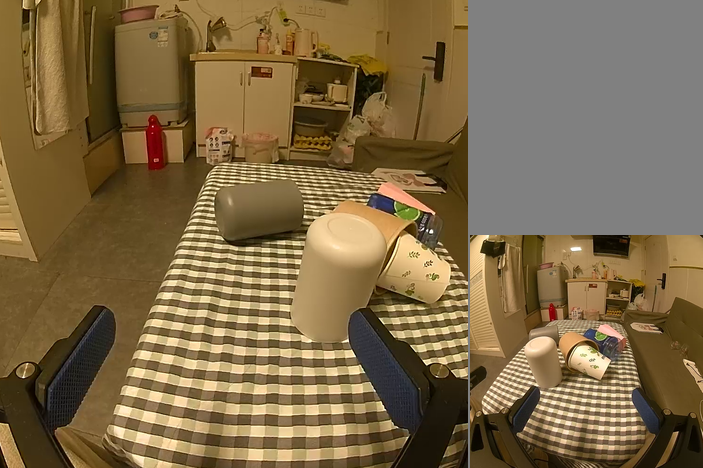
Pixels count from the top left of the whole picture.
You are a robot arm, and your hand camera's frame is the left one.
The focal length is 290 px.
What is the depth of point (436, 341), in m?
0.223
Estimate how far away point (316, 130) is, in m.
2.120
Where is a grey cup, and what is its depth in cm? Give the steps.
Position in the image: (257, 210)
Edges: (254, 182), (264, 236)
Apparent span = √((264 - 254)² + (236 - 182)²) = 55 px
True span ≈ 6.9 cm
Depth = focal length · true span / apparent span = 290 · 6.9 / 55 = 36.4 cm
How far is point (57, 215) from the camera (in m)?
1.244
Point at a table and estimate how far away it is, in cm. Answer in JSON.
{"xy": [242, 376], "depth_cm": 21.1}
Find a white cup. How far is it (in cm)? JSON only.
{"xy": [338, 277], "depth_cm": 20.3}
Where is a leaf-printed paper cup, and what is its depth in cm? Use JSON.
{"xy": [415, 274], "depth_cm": 24.6}
